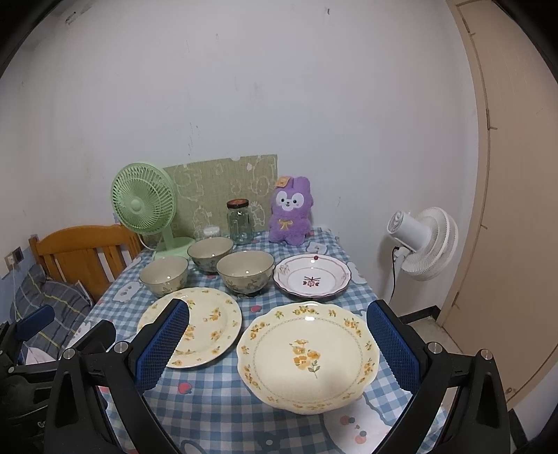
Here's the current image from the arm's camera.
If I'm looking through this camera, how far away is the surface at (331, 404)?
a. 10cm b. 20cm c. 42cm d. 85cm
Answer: b
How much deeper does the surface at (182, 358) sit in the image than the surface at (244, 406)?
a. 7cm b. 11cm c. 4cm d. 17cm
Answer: c
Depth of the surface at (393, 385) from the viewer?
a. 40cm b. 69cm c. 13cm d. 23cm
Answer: d
